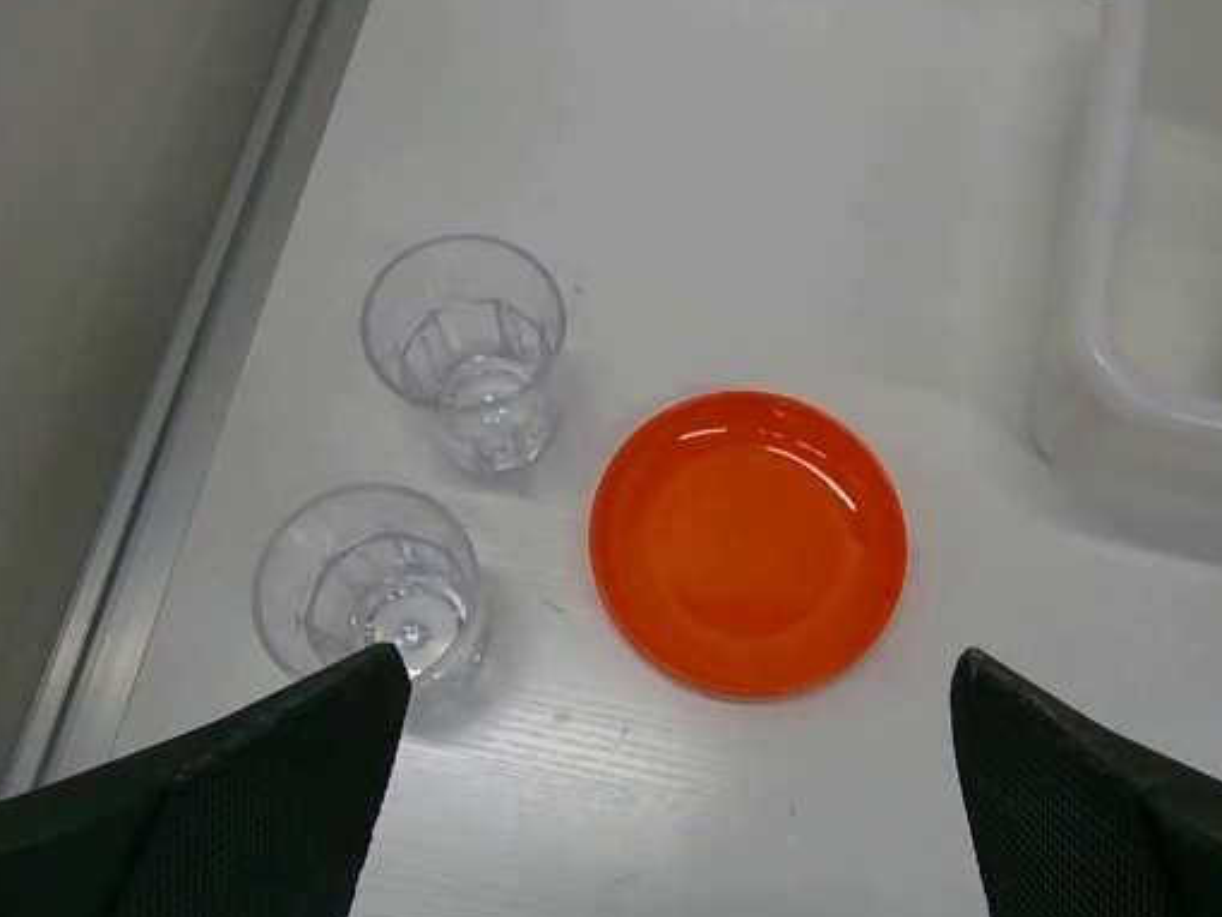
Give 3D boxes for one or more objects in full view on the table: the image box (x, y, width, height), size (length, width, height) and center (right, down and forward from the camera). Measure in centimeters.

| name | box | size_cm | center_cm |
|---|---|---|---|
| clear drinking glass | [360, 235, 207, 240] | [8.0, 8.0, 8.3] | [-6.1, -4.0, 44.4] |

